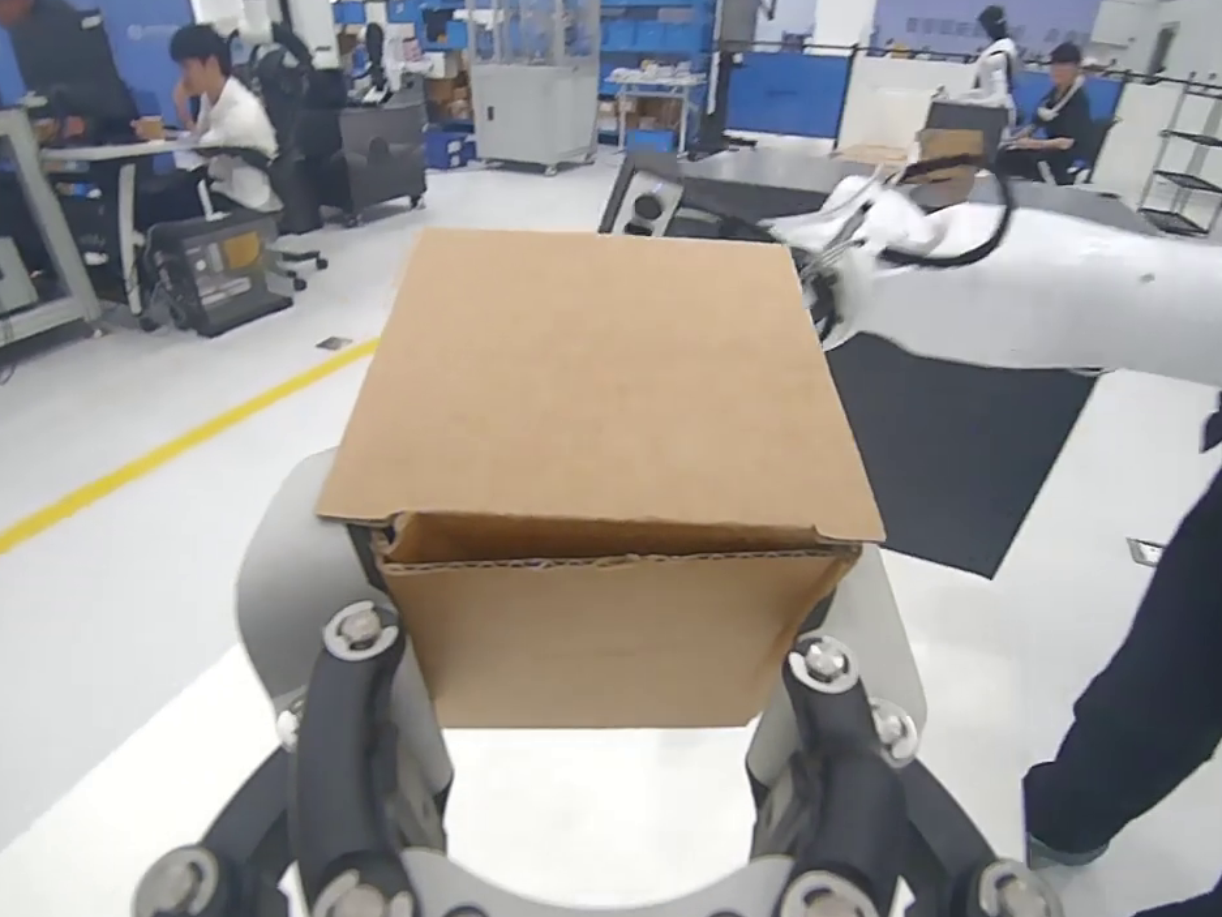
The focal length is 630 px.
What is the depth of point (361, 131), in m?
3.72
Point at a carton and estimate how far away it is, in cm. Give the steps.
Location: (587, 433)
Edge pixels: (325, 479), (866, 479)
Apparent span = 866 − 325 = 541 px
Actual span ≈ 8.7 cm
Depth = focal length × actual span / apparent span = 630 × 8.7 / 541 = 10.1 cm
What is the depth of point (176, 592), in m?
1.41
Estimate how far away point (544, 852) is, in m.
0.39
